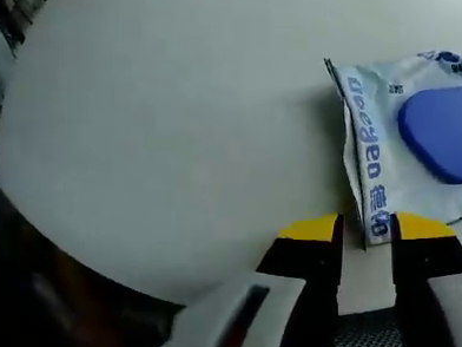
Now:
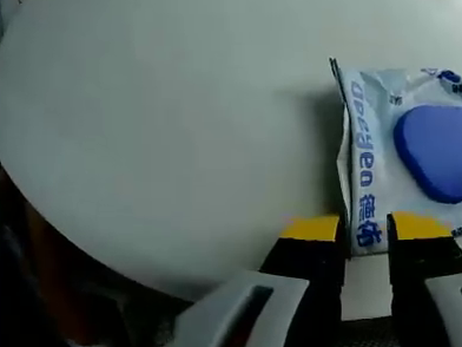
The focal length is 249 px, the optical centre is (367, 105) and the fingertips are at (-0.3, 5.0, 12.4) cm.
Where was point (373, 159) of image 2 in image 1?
[379, 151]
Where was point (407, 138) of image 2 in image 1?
[411, 126]
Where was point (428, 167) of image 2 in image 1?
[435, 151]
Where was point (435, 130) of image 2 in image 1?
[439, 113]
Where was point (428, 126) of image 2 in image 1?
[431, 111]
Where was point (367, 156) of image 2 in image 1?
[372, 149]
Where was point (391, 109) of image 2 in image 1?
[392, 98]
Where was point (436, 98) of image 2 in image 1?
[437, 81]
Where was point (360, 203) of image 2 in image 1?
[370, 195]
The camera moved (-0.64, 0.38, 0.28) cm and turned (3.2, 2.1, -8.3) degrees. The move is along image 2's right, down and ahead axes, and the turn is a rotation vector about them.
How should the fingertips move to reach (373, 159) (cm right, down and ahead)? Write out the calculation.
Match in image 1: (379, 151)
Lens distortion: small
Corrected for the turn = (379, 151) rotated by (-3.2, -2.1, 8.3) degrees = (362, 166)
Shift in x = 362 − 373 = -11 px
Pixels from centre = 362 − 367 = -5 px
Depth = (focal length × move right − pixels from centre × move ahead) ÷ shift = (249 × (-0.64) − (-5) × 0.28) ÷ (-11) = (-159.36 − (-1.4)) ÷ (-11) = -157.96 ÷ (-11) = 14.4 cm
Right of the camera = (x − centre x) × depth ÷ focal length = (373 − 367) × 14.4 ÷ 249 = 0.3 cm
Down from the camera = (y − centre y) × depth ÷ focal length = (159 − 105) × 14.4 ÷ 249 = 3.1 cm
Offset = (right, down, depth) − fingertips = (0.3, 3.1, 14.4) − (-0.3, 5.0, 12.4) = (0.6, -1.9, 2.0) cm
If I closed now, would that point be between the fingertips? no
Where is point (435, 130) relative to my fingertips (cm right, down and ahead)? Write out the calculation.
Match in image 1: (439, 113)
Lens distortion: small
Corrected for the turn = (439, 113) rotated by (-3.2, -2.1, 8.3) degrees = (427, 136)
Shift in x = 427 − 435 = -8 px, too small to triangulate
Depth by eye ≈ 16.7 cm
Right of the camera = (x − centre x) × depth ÷ focal length = (435 − 367) × 16.7 ÷ 249 = 4.6 cm
Down from the camera = (y − centre y) × depth ÷ focal length = (130 − 105) × 16.7 ÷ 249 = 1.7 cm
Offset = (right, down, depth) − fingertips = (4.6, 1.7, 16.7) − (-0.3, 5.0, 12.4) = (4.9, -3.3, 4.3) cm
If I closed now, would that point be between the fingertips? no
